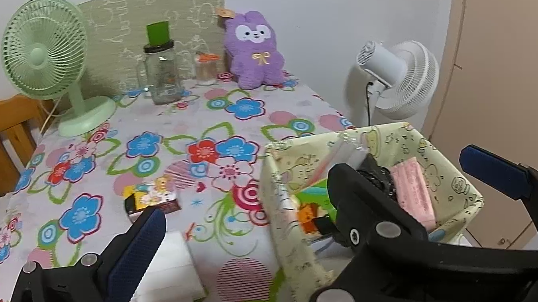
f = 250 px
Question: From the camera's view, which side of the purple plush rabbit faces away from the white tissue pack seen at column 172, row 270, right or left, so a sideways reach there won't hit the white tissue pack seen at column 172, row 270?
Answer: Right.

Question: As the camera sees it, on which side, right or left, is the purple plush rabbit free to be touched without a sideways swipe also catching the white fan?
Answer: Left.

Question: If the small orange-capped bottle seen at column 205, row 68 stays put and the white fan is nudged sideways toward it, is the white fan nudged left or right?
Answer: Left.

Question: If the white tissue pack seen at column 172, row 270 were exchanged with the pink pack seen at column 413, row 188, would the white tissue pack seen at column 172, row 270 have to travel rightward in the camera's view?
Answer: Yes.

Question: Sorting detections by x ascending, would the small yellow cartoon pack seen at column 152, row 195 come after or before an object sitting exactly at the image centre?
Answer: Before.

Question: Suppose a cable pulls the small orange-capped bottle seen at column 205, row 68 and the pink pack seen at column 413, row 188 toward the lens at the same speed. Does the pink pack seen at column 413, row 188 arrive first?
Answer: Yes.

